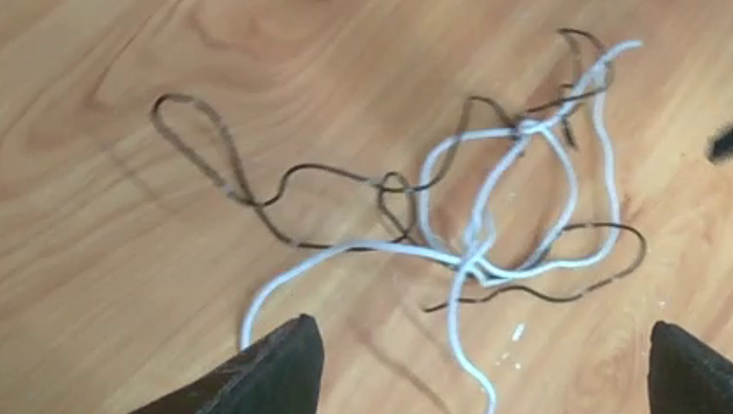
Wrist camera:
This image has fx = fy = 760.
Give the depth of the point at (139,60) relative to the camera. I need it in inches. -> 10 inches.
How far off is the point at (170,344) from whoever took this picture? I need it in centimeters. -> 25 centimeters.
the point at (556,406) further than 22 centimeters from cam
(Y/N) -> Y.
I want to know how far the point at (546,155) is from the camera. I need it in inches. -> 12 inches.
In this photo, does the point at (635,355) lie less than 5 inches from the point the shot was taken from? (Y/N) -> N.
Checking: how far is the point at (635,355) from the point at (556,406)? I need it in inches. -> 2 inches.
